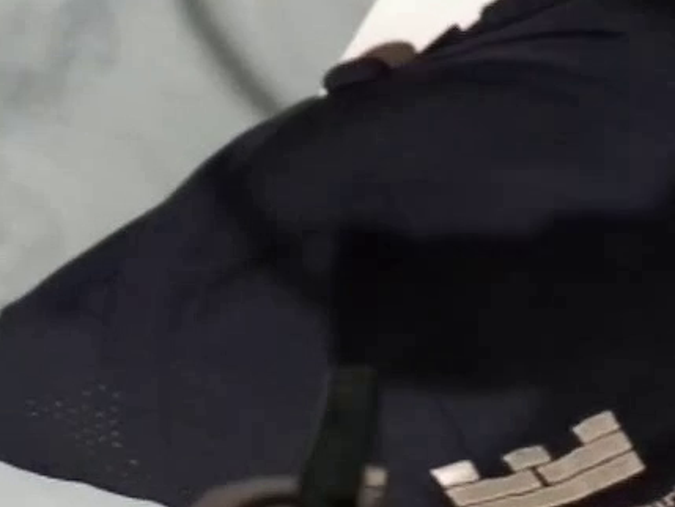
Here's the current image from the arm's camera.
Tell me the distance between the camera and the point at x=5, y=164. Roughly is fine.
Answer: 31 centimeters
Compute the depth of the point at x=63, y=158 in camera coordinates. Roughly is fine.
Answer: 31 centimeters
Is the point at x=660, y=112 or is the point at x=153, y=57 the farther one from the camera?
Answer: The point at x=153, y=57
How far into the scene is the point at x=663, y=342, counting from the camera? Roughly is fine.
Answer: 23 centimeters
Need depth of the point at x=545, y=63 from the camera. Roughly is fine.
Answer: 24 centimeters
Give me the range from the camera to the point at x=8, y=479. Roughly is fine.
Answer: 32 centimeters
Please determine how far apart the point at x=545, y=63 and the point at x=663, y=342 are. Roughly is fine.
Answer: 6 centimeters
